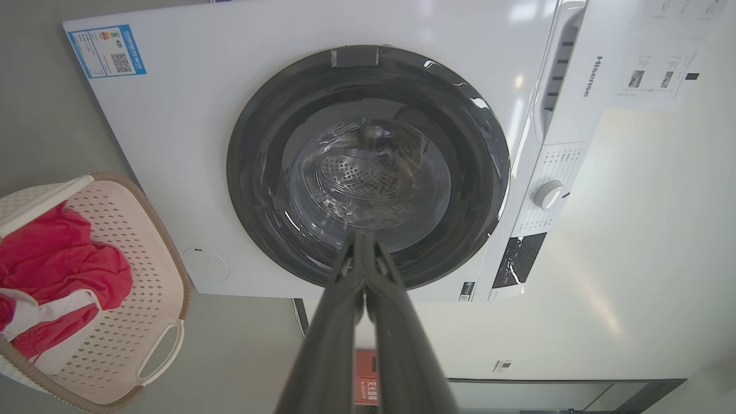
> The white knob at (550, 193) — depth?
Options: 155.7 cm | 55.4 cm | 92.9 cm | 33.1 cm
55.4 cm
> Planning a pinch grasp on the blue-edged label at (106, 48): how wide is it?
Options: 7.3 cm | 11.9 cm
7.3 cm
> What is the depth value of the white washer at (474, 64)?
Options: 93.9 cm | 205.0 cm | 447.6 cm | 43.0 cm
43.0 cm
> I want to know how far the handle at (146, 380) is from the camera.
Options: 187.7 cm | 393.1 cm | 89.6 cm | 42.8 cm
42.8 cm
